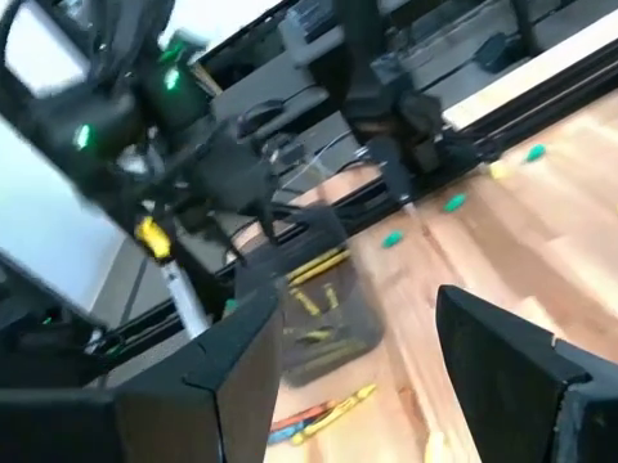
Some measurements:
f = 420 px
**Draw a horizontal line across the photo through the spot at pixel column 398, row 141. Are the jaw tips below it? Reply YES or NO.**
YES.

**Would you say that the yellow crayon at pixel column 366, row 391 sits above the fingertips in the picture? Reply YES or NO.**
NO.

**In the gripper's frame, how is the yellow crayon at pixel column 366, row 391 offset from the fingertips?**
0.027 meters right, 0.225 meters down, 0.222 meters forward.

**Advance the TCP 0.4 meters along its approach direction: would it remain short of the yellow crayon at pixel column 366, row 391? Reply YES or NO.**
NO.

